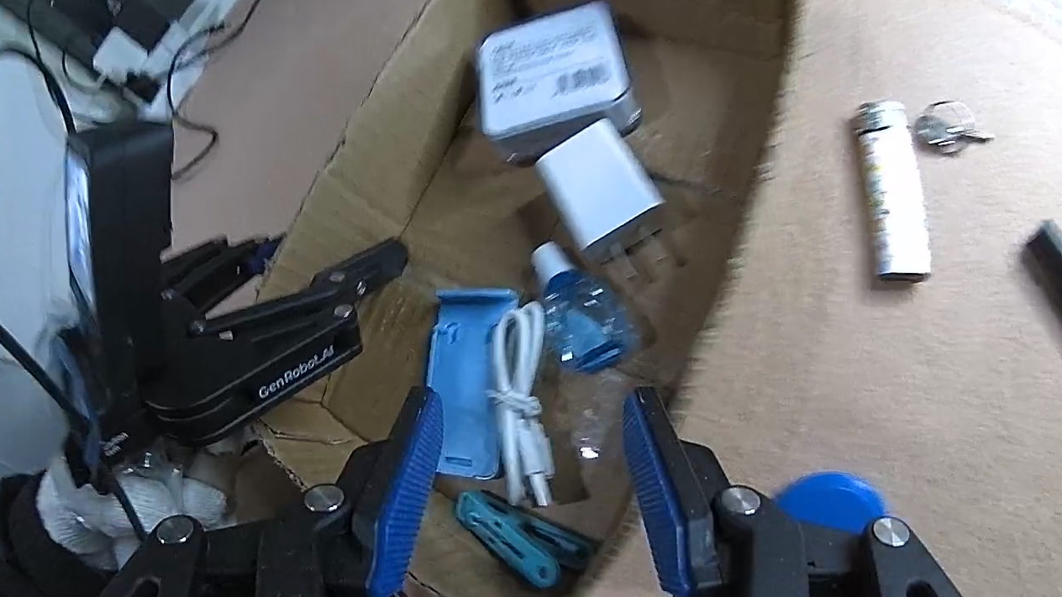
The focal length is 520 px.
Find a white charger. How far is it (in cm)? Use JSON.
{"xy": [610, 205], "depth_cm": 19.4}
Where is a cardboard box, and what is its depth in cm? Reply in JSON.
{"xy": [703, 12], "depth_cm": 21.4}
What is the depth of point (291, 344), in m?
0.165
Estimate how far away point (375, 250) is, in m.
0.230
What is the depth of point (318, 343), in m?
0.172
